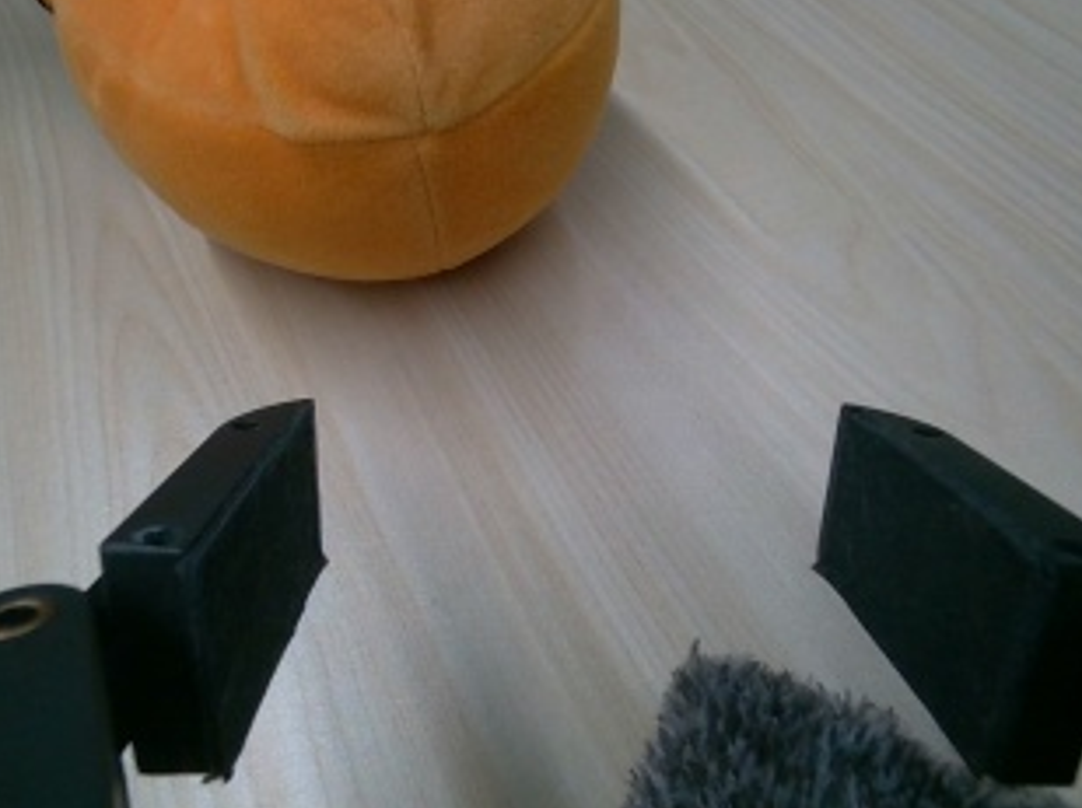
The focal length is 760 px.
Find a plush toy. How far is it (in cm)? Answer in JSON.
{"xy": [351, 106], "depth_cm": 13.4}
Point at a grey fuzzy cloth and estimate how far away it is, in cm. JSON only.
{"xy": [786, 743], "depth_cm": 11.0}
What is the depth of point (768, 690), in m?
0.114
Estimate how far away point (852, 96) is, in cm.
23.3
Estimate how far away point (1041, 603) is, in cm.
6.4
